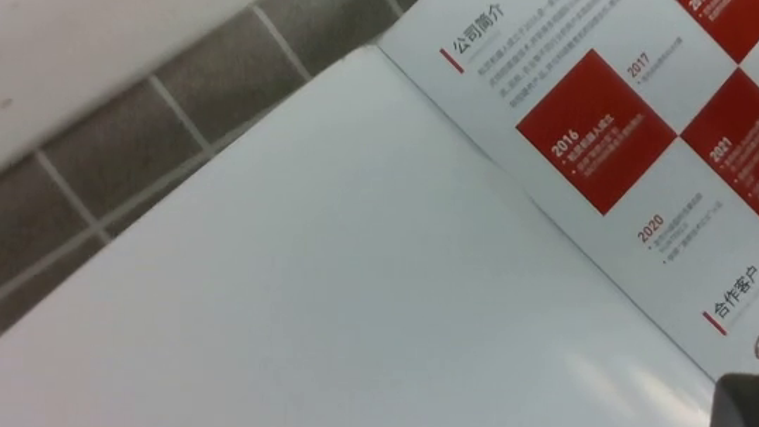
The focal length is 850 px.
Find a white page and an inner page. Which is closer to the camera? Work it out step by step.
White page: pixel (311, 340), depth ~ 30.2 cm
Inner page: pixel (676, 113), depth ~ 38.3 cm
Compare the depths: 30.2 < 38.3
Closer: white page
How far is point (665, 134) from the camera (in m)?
0.377
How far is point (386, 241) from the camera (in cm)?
32.1
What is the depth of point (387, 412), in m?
0.306
